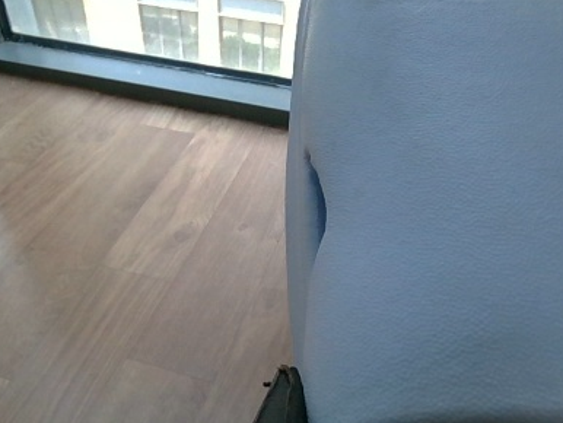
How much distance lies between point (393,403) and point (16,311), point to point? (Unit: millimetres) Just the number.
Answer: 732
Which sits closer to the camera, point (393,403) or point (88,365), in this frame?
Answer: point (393,403)
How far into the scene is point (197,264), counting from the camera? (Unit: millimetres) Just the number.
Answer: 777
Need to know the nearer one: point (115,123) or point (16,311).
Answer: point (16,311)
